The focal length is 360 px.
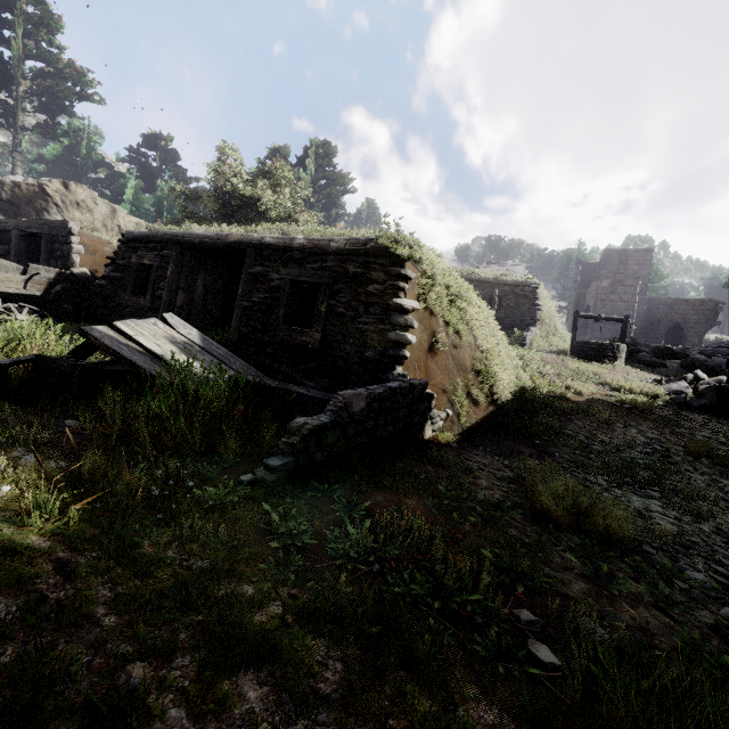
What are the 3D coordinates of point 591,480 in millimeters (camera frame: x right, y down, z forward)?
(3246, 1652, 5207)

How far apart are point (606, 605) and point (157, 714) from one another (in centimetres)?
272

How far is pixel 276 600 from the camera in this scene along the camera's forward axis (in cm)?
190

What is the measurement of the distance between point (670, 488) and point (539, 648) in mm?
4967

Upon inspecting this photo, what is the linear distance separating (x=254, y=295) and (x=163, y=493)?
5.42 metres

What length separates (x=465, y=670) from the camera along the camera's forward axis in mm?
1742

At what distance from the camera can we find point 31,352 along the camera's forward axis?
4953mm

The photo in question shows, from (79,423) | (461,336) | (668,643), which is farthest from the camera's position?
(461,336)

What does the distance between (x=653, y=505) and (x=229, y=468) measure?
522 centimetres

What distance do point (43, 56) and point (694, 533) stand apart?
4287 cm

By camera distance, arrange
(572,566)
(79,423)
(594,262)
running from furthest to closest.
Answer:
(594,262), (79,423), (572,566)

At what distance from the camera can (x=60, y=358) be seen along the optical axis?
13.3ft

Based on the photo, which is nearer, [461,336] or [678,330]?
[461,336]

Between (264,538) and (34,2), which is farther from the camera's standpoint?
(34,2)

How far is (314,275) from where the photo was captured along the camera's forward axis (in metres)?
6.50

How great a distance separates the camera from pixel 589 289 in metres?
34.4

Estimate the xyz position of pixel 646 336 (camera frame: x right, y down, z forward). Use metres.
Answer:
(27.72, -2.74, 35.84)

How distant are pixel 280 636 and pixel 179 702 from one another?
41 centimetres

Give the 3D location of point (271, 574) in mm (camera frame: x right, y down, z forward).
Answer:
(-532, 1205, 2090)

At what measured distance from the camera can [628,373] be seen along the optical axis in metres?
13.6

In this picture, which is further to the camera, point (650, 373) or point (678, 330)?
point (678, 330)

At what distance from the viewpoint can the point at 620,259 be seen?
3566 centimetres

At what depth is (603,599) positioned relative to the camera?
255 centimetres
